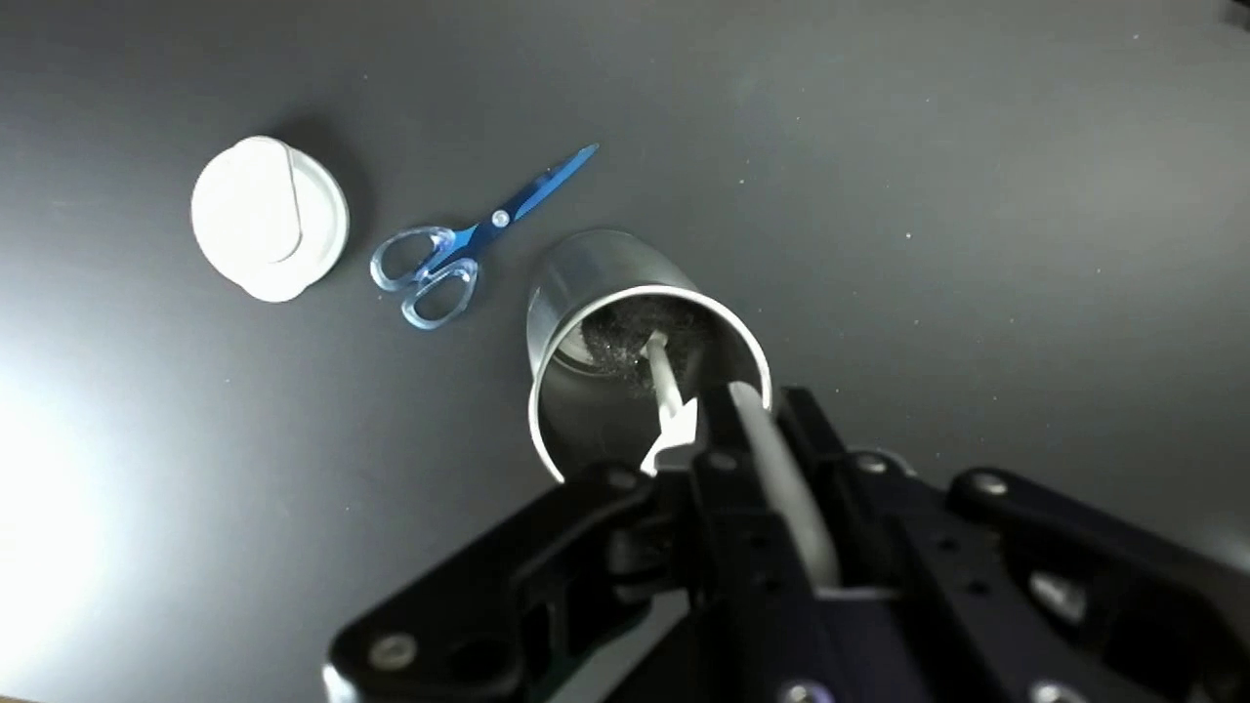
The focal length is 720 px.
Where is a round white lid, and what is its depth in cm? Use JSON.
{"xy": [267, 196], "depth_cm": 42.3}
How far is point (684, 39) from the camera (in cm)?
44.3
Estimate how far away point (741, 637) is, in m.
0.078
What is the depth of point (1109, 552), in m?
0.103
